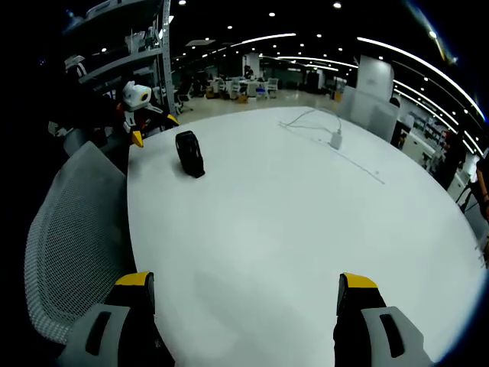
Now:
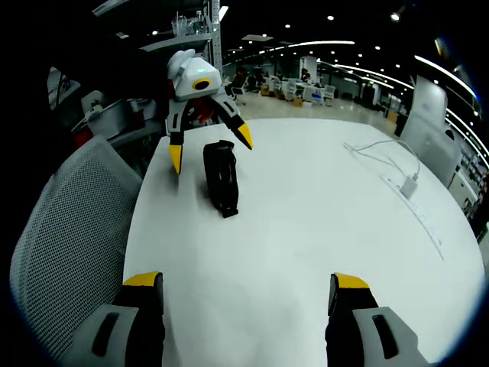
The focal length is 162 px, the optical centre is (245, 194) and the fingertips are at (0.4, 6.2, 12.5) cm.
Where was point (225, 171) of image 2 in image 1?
[193, 146]
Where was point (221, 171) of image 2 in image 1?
[191, 146]
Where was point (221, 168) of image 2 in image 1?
[191, 144]
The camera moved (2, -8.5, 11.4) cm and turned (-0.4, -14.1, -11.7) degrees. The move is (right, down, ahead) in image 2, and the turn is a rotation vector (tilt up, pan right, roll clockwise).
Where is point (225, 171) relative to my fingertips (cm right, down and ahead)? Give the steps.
In image 1: (193, 146)
Lens distortion: too large to triangulate
Depth: about 22.2 cm
Right of the camera = (x - centre x) * depth / focal length = (225 - 245) * 22.2 / 162 = -2.7 cm
Down from the camera = (y - centre y) * depth / focal length = (171 - 194) * 22.2 / 162 = -3.2 cm
Offset = (right, down, depth) - fingertips = (-2.7, -3.2, 22.2) - (0.4, 6.2, 12.5) = (-3.1, -9.4, 9.7) cm
Between the fingers? no
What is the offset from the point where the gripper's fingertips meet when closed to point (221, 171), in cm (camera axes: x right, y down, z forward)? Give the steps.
In image 1: (191, 146)
Lens distortion: too large to triangulate
Depth: about 22.2 cm
Right of the camera = (x - centre x) * depth / focal length = (221 - 245) * 22.2 / 162 = -3.3 cm
Down from the camera = (y - centre y) * depth / focal length = (171 - 194) * 22.2 / 162 = -3.2 cm
Offset = (right, down, depth) - fingertips = (-3.3, -3.2, 22.2) - (0.4, 6.2, 12.5) = (-3.7, -9.4, 9.7) cm
Between the fingers? no
